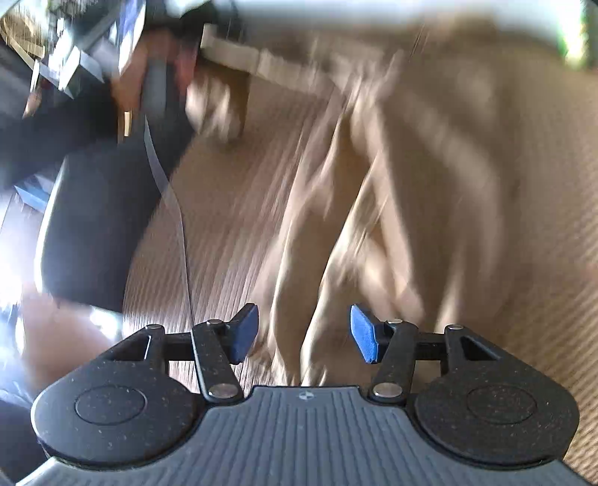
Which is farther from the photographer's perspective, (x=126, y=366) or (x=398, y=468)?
(x=126, y=366)

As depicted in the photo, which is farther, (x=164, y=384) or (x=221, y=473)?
(x=164, y=384)

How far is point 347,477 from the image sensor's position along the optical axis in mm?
35

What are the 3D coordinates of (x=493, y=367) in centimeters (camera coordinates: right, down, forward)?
(5.1, 3.0, 5.6)

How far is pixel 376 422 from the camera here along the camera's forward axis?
0.152ft

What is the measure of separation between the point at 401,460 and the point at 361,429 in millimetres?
11

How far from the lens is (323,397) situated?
56 mm

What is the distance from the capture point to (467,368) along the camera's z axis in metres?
0.058

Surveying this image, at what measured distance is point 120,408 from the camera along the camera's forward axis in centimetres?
4.4

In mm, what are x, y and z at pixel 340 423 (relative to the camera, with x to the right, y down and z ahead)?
(8, 33, 47)

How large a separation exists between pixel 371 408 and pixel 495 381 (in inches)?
1.30

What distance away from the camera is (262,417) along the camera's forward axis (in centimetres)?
4.9

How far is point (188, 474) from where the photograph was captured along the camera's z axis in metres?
0.033

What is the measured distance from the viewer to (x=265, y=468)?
0.119 ft

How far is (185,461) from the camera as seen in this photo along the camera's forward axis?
0.036m

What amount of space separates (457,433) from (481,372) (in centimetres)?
2.3

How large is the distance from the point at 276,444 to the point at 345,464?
0.042ft

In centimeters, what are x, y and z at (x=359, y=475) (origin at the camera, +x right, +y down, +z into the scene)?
(1.0, 3.7, 3.5)

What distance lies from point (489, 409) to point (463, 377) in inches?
0.51

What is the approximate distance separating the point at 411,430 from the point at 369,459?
0.038 ft
